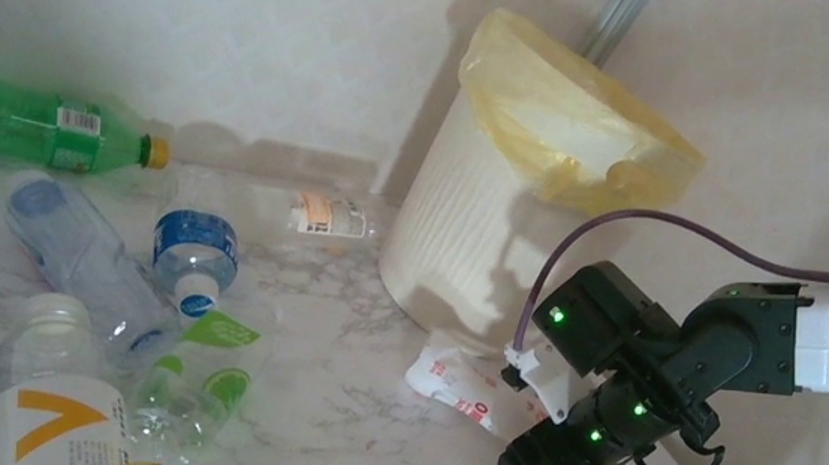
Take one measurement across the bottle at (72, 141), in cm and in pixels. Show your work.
True size ~ 6.0 cm
Opposite edges: (66, 169), (83, 102)
Size in the image = sqrt((83 - 66)**2 + (169 - 102)**2) = 69 px
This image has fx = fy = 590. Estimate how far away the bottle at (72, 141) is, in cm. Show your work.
Distance from the camera = focal length * true size / size in the image = 590 * 6.0 / 69 = 51.3 cm
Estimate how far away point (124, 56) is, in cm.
53.2
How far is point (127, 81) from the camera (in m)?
0.549
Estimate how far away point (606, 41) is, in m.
0.838
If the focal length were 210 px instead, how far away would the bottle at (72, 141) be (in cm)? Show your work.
Distance from the camera = focal length * true size / size in the image = 210 * 6.0 / 69 = 18.3 cm
